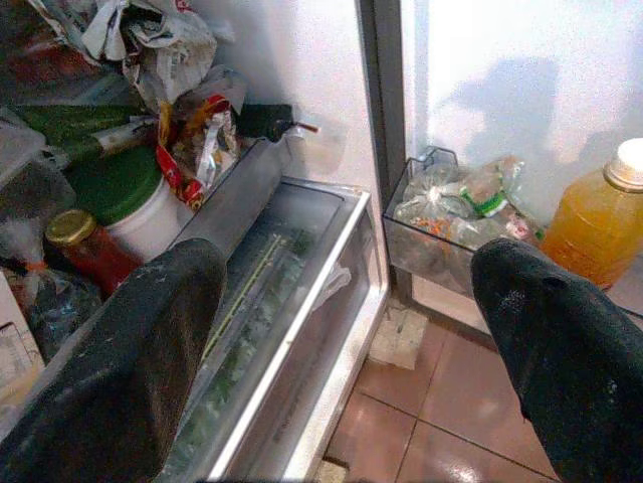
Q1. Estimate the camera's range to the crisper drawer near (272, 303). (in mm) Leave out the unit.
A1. 536

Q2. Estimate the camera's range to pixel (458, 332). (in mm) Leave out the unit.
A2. 838

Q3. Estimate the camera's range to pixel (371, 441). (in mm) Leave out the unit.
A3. 754

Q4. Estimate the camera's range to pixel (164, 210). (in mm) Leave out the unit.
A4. 442

